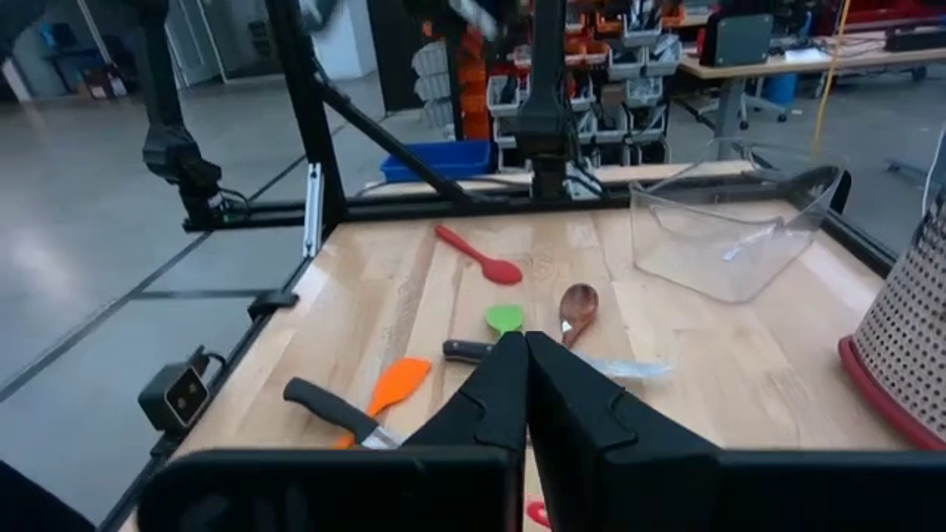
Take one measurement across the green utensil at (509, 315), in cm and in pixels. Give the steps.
Actual span ≈ 4.3 cm
Opposite edges: (488, 324), (522, 311)
Apparent span = √((522 - 488)² + (324 - 311)²) = 36 px
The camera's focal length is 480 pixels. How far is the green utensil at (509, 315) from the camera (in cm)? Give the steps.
Depth = focal length · actual span / apparent span = 480 · 4.3 / 36 = 57.3 cm
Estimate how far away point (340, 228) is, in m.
0.81
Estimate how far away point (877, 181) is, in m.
2.76
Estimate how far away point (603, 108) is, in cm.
236.1
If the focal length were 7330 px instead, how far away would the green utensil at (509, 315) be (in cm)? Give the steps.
Depth = focal length · actual span / apparent span = 7330 · 4.3 / 36 = 875.5 cm
